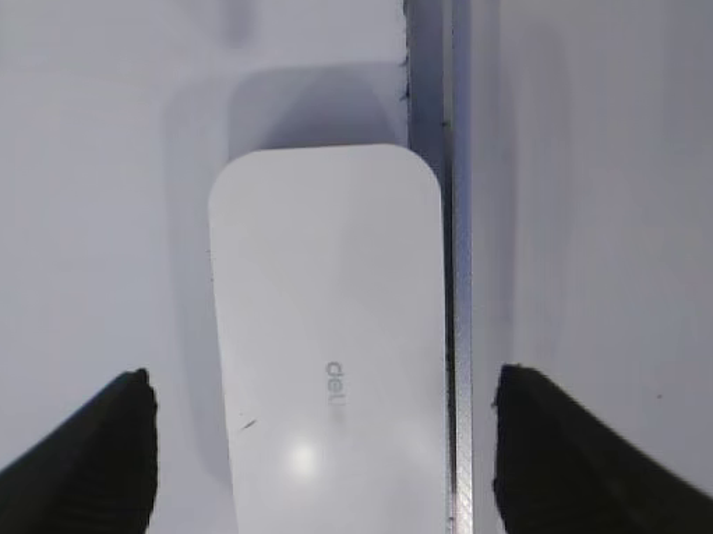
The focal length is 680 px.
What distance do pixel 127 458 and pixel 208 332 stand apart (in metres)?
0.098

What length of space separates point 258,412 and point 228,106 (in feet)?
0.276

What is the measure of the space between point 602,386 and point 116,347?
157 mm

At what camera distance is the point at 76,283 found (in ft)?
0.656

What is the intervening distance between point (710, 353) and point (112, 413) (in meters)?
0.199

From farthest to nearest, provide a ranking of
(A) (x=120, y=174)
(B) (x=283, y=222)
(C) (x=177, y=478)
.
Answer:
(C) (x=177, y=478)
(A) (x=120, y=174)
(B) (x=283, y=222)

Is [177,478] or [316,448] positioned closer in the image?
[316,448]

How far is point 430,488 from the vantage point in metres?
0.192

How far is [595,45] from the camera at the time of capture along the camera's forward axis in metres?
0.200

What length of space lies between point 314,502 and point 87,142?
11.9 centimetres

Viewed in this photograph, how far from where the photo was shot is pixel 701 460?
0.240 m

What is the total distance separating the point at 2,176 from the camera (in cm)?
19.0

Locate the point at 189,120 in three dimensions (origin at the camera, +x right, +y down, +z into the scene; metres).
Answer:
(-0.047, -0.041, 0.190)

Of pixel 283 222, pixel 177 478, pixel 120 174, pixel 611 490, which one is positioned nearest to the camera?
pixel 611 490

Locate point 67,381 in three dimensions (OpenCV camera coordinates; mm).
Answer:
(-89, 35, 208)

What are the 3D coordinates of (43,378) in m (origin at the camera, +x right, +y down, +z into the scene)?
(-0.096, 0.034, 0.207)

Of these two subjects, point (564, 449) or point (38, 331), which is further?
point (38, 331)

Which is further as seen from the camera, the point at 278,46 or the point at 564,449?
the point at 278,46

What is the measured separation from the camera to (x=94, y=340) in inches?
8.08

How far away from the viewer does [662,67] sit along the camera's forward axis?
0.203 meters

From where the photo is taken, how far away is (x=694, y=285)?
223 mm

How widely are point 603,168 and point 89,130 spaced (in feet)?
0.492

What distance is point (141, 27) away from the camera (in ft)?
0.598
